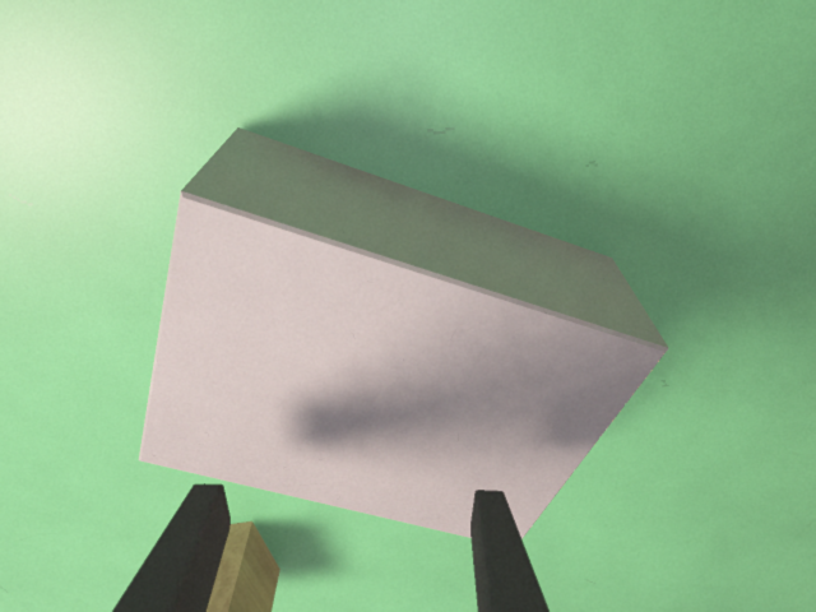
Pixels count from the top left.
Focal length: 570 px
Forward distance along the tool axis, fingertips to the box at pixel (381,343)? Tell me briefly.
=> Roughly 0.8 in ahead of the tips.
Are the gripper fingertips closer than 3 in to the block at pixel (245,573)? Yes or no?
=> No.
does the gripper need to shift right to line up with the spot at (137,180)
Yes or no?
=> No.
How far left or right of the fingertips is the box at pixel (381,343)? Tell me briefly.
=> Just about 0.3 in right.
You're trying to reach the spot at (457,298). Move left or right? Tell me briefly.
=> The spot at (457,298)? right.
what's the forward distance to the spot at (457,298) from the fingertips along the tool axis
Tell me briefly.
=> 0.8 in or so.
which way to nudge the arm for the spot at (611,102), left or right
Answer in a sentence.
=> The answer is right.
